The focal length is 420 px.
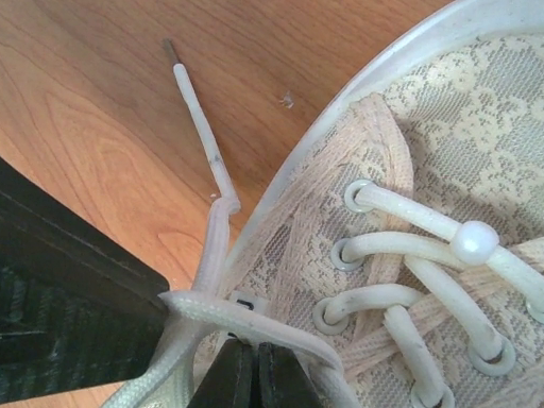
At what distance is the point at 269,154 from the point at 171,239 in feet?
0.181

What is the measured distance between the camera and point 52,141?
0.690 ft

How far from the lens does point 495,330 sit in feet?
0.293

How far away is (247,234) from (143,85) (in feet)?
0.388

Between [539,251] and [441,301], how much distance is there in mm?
23

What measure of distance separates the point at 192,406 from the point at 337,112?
0.288 ft

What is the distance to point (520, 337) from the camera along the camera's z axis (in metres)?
0.089

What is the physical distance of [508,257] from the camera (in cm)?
8.9

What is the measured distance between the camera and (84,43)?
8.62 inches

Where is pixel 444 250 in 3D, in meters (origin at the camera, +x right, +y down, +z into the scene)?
(0.039, 0.011, 0.096)

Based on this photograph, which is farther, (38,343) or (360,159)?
(360,159)

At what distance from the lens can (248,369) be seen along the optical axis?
76 millimetres

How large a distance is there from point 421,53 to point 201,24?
0.123m

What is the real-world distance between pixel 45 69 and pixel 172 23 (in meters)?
0.081

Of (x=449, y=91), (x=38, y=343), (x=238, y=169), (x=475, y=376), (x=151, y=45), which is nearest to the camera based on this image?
(x=38, y=343)

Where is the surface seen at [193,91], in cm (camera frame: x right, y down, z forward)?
(-3.6, -5.1, 18.9)

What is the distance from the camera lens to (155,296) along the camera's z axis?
0.070 metres

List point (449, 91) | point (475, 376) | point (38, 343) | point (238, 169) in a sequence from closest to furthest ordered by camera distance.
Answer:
point (38, 343), point (475, 376), point (449, 91), point (238, 169)

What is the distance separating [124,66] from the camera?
8.13 inches

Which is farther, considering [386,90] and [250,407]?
[386,90]

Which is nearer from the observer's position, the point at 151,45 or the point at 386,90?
the point at 386,90

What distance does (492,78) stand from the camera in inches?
4.17

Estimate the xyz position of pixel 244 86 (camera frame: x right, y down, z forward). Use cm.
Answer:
(-1.2, -5.1, 18.2)
